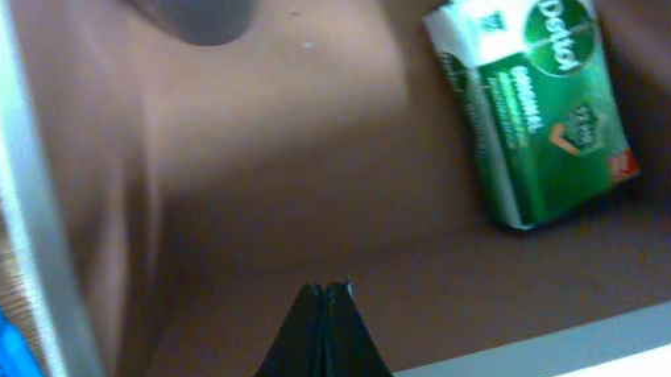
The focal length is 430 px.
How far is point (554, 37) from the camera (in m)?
0.153
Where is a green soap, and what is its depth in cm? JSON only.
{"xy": [516, 29], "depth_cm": 15.2}
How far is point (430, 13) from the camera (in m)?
0.163
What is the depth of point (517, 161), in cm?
16.1
